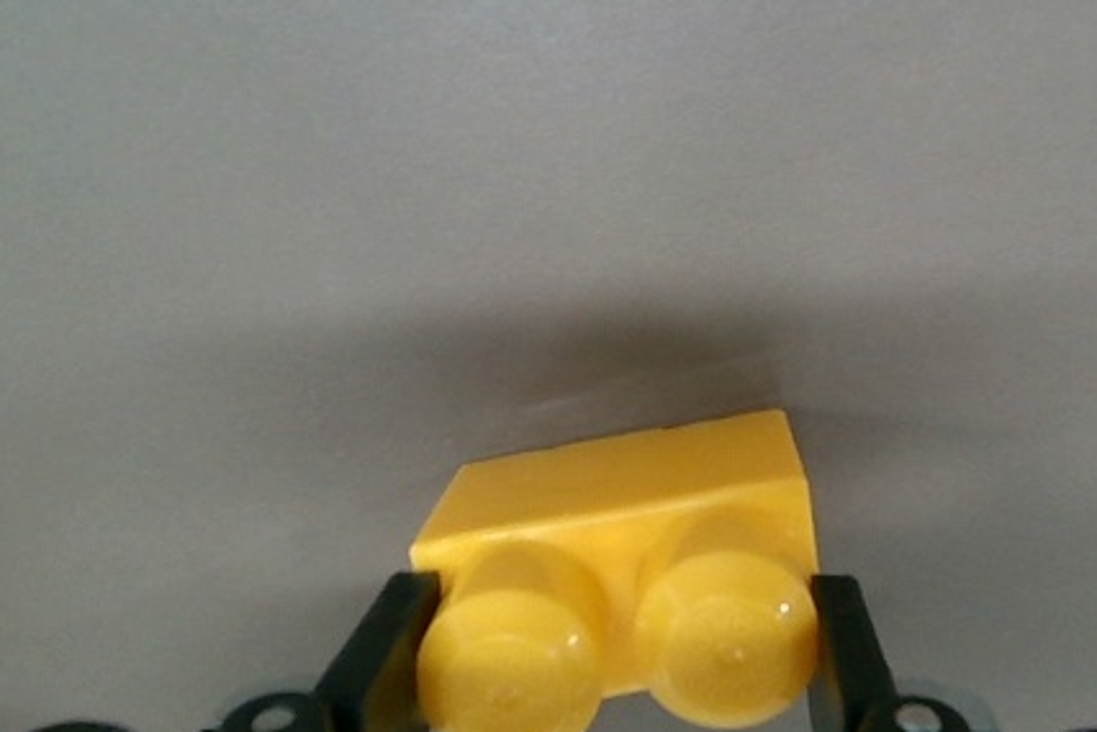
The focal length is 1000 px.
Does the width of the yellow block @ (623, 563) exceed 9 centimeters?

No

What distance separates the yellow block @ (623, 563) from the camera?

153 millimeters

